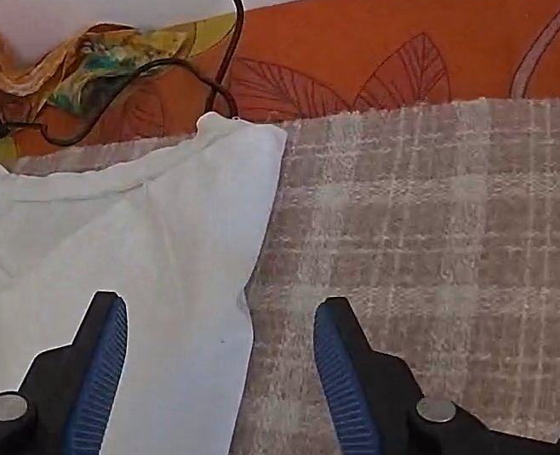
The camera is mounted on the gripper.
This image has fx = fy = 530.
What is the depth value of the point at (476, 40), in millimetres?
191
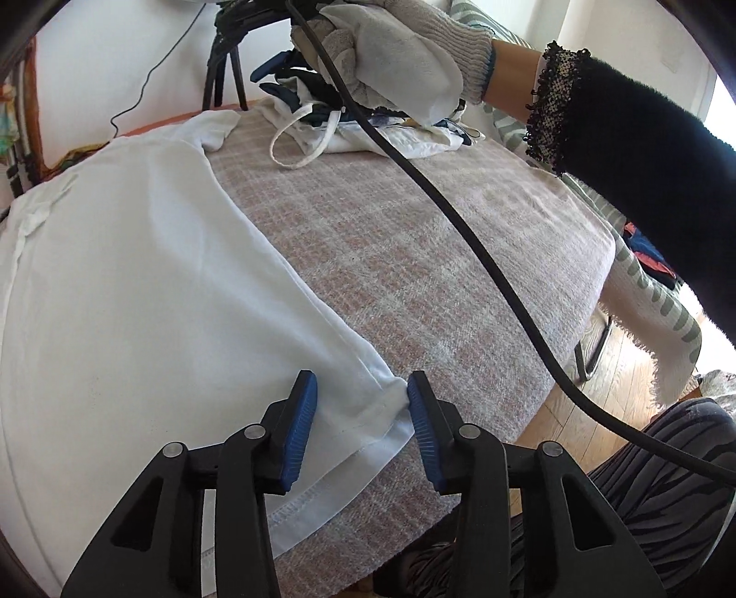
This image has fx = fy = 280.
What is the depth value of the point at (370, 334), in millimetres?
148
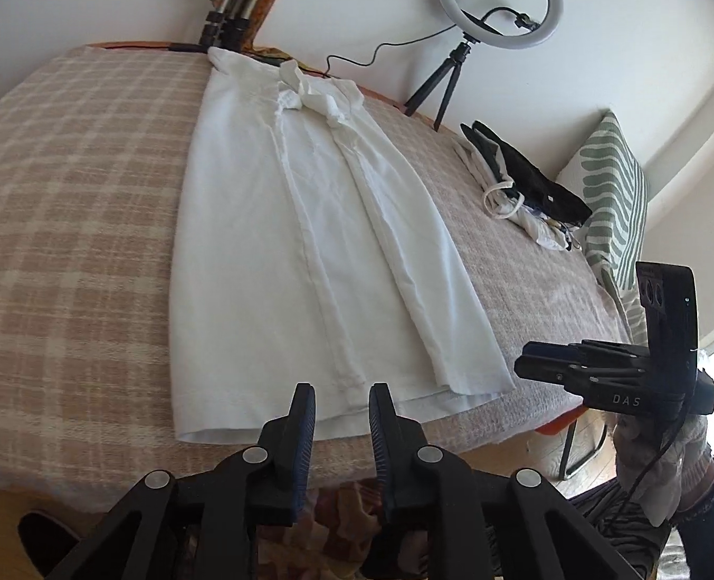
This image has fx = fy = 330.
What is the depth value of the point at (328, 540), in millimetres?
394
